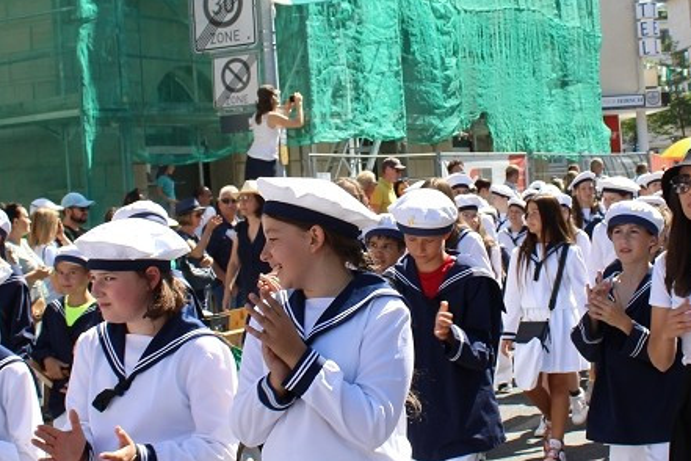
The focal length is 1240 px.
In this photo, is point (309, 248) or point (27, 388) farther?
point (27, 388)

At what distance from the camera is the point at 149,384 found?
12.9ft

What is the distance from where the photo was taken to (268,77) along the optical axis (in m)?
15.0

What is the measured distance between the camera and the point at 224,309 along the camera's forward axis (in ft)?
37.6

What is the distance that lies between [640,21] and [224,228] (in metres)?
35.7

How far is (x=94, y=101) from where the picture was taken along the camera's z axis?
15746mm

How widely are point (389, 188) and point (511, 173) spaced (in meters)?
4.17

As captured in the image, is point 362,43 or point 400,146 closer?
point 362,43

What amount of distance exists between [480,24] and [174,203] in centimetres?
878

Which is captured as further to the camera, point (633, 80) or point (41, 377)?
point (633, 80)

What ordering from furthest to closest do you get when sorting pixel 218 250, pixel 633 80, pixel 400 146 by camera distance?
1. pixel 633 80
2. pixel 400 146
3. pixel 218 250

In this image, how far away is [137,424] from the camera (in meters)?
3.92

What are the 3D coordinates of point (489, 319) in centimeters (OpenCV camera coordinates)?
(63, 38, 543)

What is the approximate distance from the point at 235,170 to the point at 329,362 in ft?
56.0

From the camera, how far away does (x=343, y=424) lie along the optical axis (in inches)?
134

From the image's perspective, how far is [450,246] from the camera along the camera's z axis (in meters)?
6.76

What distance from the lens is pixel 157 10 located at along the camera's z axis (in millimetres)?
17300

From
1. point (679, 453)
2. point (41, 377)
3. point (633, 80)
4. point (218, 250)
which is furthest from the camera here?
point (633, 80)

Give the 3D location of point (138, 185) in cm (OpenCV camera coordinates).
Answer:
(-273, -60, 1646)

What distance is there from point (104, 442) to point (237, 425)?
603mm

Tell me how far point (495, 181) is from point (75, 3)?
591cm

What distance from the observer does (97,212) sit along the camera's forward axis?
16.0 metres

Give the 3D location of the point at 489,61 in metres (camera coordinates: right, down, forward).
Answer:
(2.65, -3.09, 22.54)
